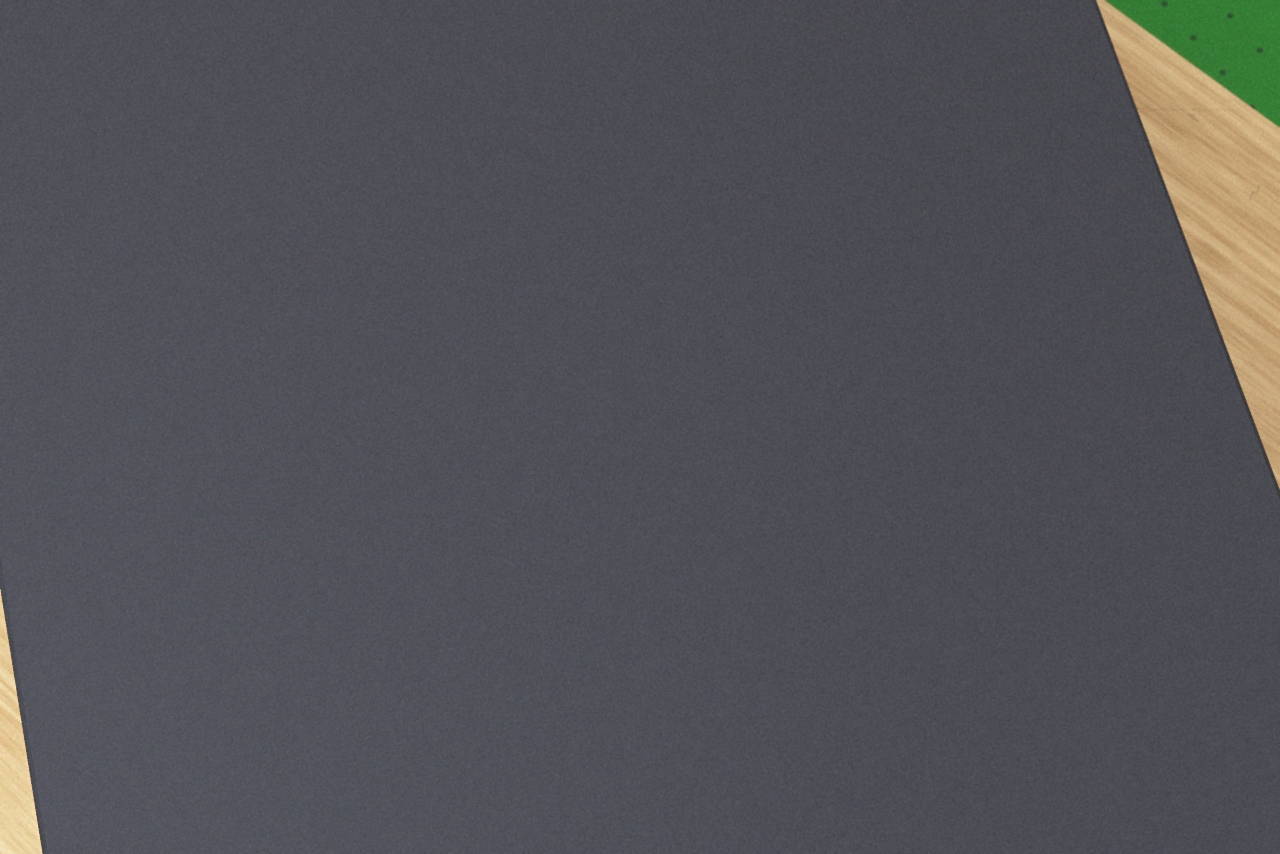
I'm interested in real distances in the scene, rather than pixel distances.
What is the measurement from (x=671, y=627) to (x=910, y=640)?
0.030 meters

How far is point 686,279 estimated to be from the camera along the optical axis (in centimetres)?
30.4

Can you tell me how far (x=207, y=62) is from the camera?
0.316 meters

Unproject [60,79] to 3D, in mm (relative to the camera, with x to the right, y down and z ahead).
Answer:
(-79, -47, 315)

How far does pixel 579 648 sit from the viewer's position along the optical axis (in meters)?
0.286

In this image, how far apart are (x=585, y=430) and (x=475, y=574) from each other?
24 millimetres

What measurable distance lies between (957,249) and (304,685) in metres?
0.103

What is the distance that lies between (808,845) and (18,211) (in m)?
0.133

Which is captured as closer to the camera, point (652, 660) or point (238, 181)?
point (652, 660)

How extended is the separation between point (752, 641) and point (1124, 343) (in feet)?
0.209

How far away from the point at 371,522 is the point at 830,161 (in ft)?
0.258

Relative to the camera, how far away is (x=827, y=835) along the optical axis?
27.8 cm

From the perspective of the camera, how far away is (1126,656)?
286 millimetres

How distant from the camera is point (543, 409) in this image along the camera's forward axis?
0.298 meters

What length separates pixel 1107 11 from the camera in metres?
0.396

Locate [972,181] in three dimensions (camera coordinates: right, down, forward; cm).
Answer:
(4.5, -3.3, 31.0)

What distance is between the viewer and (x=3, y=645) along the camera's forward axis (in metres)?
0.354

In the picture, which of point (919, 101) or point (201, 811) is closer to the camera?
point (201, 811)

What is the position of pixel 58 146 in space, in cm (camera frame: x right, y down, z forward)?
(-7.8, -3.8, 31.1)

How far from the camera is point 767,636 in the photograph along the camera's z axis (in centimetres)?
28.7
